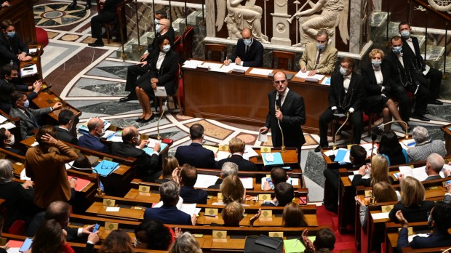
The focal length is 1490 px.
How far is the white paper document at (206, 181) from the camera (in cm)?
1596.9
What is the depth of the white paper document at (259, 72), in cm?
2189.1
